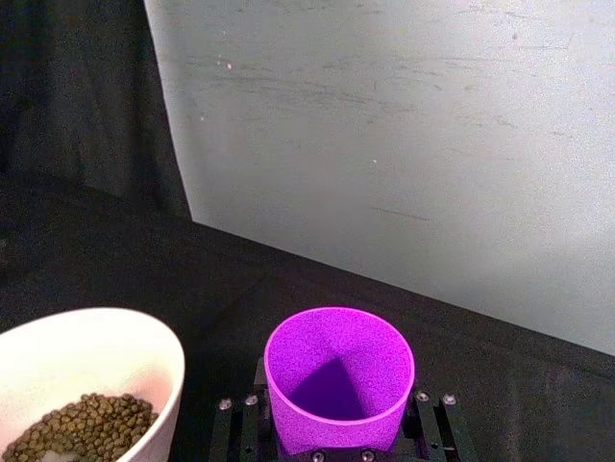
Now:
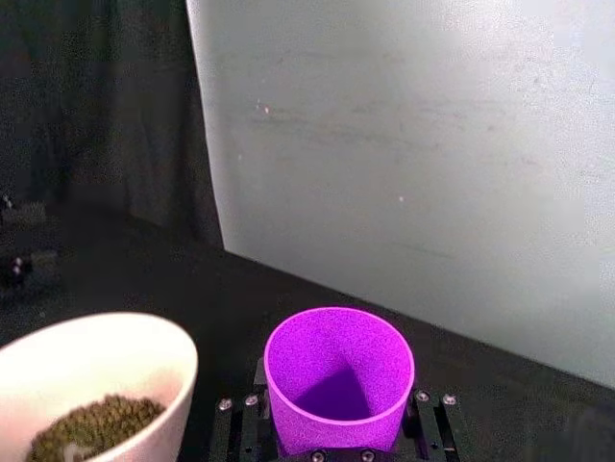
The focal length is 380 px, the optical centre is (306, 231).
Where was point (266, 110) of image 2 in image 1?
[229, 65]
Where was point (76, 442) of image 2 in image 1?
[54, 450]
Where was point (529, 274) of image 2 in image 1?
[499, 234]
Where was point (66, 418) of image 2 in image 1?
[40, 425]
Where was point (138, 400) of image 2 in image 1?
[119, 397]
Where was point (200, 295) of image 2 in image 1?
[173, 274]
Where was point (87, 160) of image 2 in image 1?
[28, 123]
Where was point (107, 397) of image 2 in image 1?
[84, 397]
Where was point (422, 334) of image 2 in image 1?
[403, 304]
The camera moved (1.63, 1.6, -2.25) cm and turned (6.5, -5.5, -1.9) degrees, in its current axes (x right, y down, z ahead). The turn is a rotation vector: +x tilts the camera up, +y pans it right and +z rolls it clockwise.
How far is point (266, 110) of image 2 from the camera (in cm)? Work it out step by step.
Same point in image 1: (229, 65)
Lens distortion: small
Corrected for the turn = (229, 65) rotated by (-6.5, 5.5, 1.9) degrees = (273, 114)
Parallax in x = 273 − 266 = 7 px, too small to triangulate
Depth by eye ≈ 82.3 cm
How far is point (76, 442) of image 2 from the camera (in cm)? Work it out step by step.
Same point in image 1: (54, 450)
Lens distortion: small
Corrected for the turn = (54, 450) rotated by (-6.5, 5.5, 1.9) degrees = (80, 488)
Parallax in y = 488 − 442 = 46 px
Pixels from centre = 488 − 231 = 257 px
Depth = (focal length × move down − pixels from centre × move ahead) / parallax = (380 × 1.6 − 257 × (-2.25)) / 46 = (608 − (-578.25)) / 46 = 1186.25 / 46 = 25.8 cm
